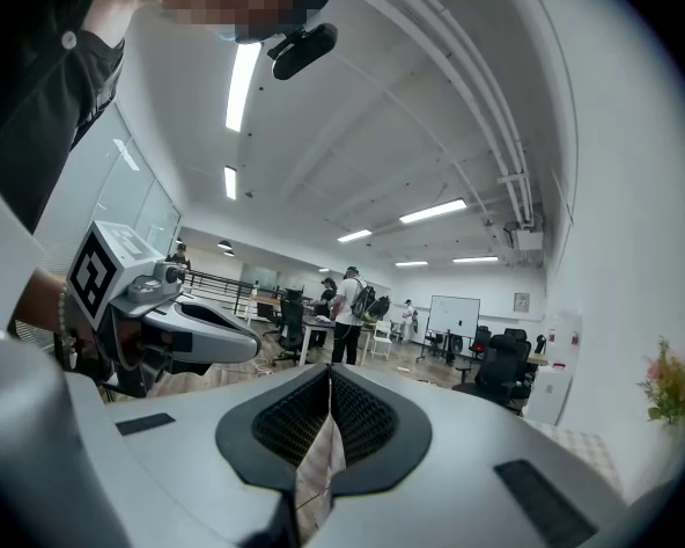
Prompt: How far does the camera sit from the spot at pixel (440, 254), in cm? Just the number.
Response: 550.9

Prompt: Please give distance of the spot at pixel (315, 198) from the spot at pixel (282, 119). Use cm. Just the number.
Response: 219.8

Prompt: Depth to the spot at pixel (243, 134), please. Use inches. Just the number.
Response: 100.0

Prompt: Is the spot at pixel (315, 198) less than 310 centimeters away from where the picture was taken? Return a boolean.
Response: false

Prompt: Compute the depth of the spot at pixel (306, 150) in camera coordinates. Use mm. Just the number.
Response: 2897

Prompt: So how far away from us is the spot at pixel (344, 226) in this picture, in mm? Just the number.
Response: 5501

